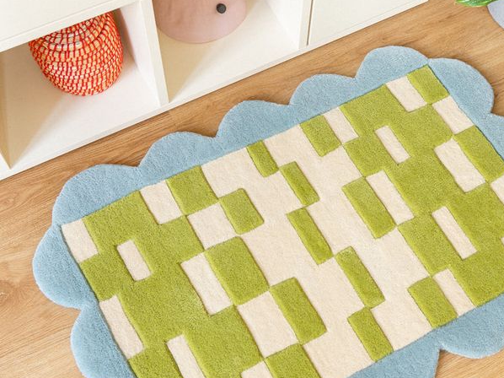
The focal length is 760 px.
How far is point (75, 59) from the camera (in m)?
1.42
